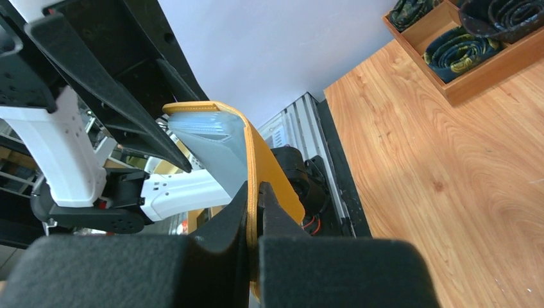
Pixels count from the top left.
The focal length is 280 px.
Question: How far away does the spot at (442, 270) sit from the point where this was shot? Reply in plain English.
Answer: Roughly 33.7 centimeters from the viewpoint.

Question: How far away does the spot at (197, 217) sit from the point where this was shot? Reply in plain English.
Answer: Roughly 75.8 centimeters from the viewpoint.

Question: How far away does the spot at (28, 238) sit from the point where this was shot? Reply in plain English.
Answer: Roughly 330.4 centimeters from the viewpoint.

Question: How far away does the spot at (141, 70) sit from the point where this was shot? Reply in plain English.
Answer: Roughly 19.7 centimeters from the viewpoint.

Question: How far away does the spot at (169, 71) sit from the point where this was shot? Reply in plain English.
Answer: Roughly 19.4 centimeters from the viewpoint.

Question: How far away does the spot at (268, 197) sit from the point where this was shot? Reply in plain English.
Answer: Roughly 11.7 centimeters from the viewpoint.

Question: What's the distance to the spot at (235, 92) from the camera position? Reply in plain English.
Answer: Roughly 69.6 centimeters from the viewpoint.

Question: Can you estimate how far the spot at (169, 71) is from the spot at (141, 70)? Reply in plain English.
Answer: Roughly 2.2 centimeters in a straight line.

